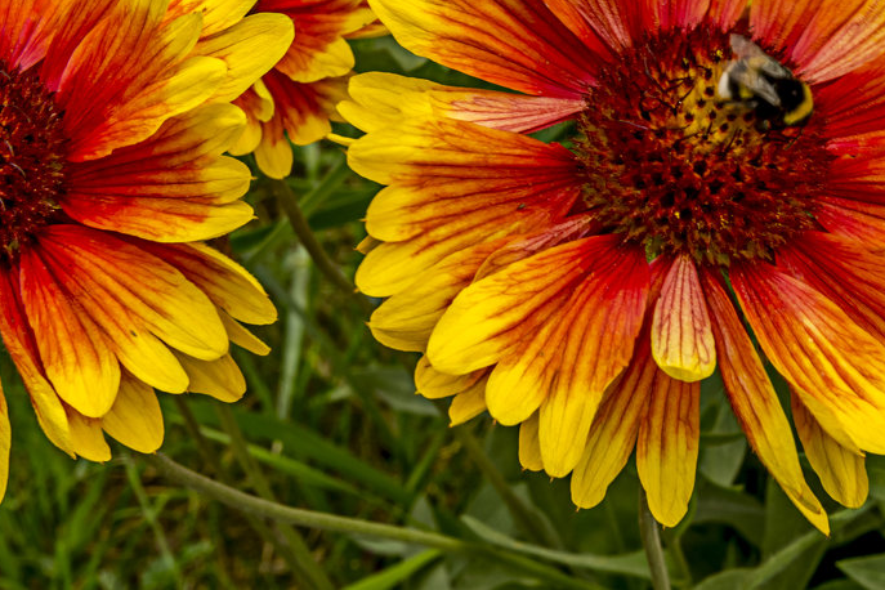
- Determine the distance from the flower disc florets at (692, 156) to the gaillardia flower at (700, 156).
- 0.1 cm.
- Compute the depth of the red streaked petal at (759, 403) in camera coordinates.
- 24.5 cm.
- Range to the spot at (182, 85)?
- 24.0 cm.
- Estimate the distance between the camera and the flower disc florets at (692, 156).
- 26.2 cm.
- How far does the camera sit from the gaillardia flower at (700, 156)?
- 26.2 cm.
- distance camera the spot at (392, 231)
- 23.9 cm.
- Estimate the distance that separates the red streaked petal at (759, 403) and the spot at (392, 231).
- 4.5 cm.
